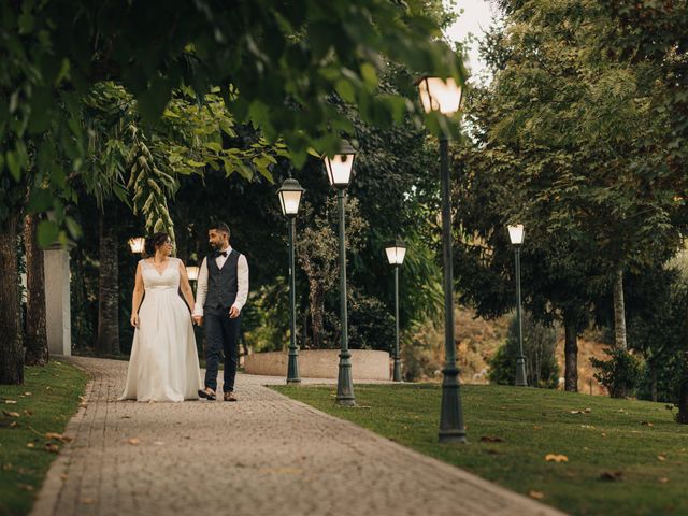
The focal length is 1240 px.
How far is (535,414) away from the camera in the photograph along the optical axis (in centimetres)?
1903

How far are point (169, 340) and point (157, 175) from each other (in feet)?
10.6

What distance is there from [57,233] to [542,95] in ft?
71.0

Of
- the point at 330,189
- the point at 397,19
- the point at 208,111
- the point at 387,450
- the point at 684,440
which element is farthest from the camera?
the point at 330,189

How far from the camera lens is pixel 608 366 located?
1232 inches

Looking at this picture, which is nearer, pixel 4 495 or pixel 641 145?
pixel 4 495

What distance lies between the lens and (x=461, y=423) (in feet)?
37.8

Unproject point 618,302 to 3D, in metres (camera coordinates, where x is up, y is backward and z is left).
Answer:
(-1.33, -36.88, -8.18)

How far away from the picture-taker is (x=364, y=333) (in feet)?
126

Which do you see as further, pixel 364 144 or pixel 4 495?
pixel 364 144

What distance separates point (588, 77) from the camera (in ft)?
89.2

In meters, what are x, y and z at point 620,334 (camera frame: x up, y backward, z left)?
(-2.23, -35.88, -8.02)

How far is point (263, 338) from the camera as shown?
201ft

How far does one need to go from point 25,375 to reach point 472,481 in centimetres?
1444

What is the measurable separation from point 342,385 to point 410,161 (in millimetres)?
21391

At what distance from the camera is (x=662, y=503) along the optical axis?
25.9 feet

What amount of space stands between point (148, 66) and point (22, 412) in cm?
806

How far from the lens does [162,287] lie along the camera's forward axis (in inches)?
656

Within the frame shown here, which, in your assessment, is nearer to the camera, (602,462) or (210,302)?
(602,462)

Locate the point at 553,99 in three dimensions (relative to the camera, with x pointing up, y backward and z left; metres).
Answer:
(3.52, -27.47, -4.64)

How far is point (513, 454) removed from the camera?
417 inches

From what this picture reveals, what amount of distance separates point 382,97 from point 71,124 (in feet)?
7.81

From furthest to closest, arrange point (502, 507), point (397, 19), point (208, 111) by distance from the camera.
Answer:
point (208, 111) > point (397, 19) > point (502, 507)
